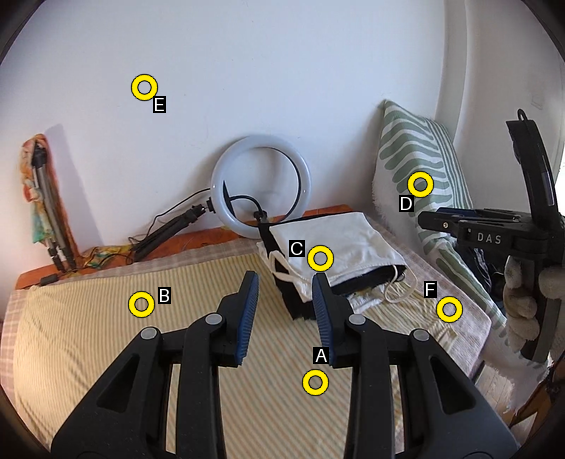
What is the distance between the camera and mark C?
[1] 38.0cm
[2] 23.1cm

[1]

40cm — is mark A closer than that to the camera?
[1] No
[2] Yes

[2]

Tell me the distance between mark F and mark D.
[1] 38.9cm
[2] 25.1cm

[1]

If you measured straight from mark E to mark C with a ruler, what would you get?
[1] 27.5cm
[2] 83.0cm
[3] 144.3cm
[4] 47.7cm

[4]

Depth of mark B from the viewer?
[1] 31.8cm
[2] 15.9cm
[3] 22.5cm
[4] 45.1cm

[1]

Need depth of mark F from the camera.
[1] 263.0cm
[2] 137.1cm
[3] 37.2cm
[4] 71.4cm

[3]

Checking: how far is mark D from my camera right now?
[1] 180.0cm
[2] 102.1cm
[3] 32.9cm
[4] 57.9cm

[4]

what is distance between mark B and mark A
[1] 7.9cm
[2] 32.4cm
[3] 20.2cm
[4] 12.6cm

[2]

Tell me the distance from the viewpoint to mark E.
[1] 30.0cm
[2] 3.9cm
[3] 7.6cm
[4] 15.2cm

[1]

